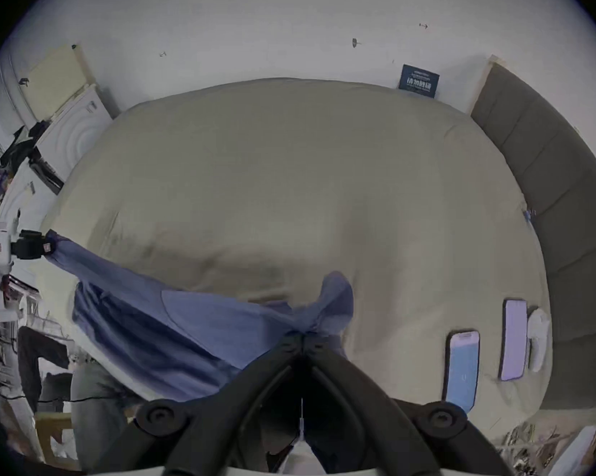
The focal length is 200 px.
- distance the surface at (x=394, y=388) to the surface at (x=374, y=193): 34.9 cm.
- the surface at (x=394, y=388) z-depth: 22.7 cm.
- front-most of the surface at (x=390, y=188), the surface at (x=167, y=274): The surface at (x=167, y=274).
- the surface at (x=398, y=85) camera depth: 68.5 cm.
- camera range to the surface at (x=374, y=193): 38.2 cm.
